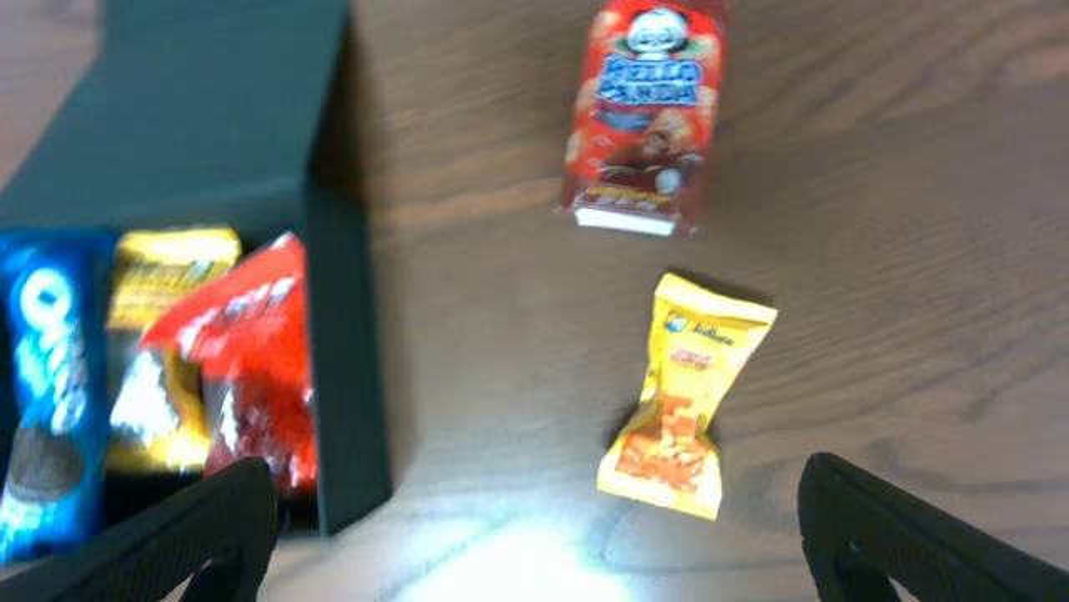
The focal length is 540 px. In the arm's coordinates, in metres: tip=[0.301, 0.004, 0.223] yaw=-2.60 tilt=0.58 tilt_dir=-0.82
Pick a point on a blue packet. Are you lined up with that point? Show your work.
Blue packet: pixel (54, 261)
Spot straight below the gripper: (585, 410)
Error right in the image ≈ -0.291 m
Error up in the image ≈ 0.082 m
Image right, in the arm's axes = (cos(yaw), sin(yaw)) = (cos(-2.60), sin(-2.60)) = (-0.857, -0.516)
Image up, in the arm's axes = (-sin(yaw), cos(yaw)) = (0.516, -0.857)
Move = error right · image right + error up · image up = -0.291 · (-0.857, -0.516) + 0.082 · (0.516, -0.857) = (0.292, 0.080) m
Goal = tip + move = (0.301, 0.004) + (0.292, 0.080) = (0.593, 0.084) m
Length of the move = √(0.292² + 0.080²) = 0.303 m
Lined up (within 0.02 m)? 0.303 ≥ 0.02, so no
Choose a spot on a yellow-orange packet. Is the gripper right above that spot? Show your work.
Yellow-orange packet: pixel (710, 326)
Spot straight below the gripper: (585, 410)
Error right in the image ≈ 0.070 m
Error up in the image ≈ 0.047 m
Image right, in the arm's axes = (cos(yaw), sin(yaw)) = (cos(-2.60), sin(-2.60)) = (-0.857, -0.516)
Image up, in the arm's axes = (-sin(yaw), cos(yaw)) = (0.516, -0.857)
Move = error right · image right + error up · image up = 0.070 · (-0.857, -0.516) + 0.047 · (0.516, -0.857) = (-0.036, -0.076) m
Goal = tip + move = (0.301, 0.004) + (-0.036, -0.076) = (0.265, -0.072) m
Length of the move = √((-0.036)² + (-0.076)²) = 0.084 m
Lined up (within 0.02 m)? 0.084 ≥ 0.02, so no
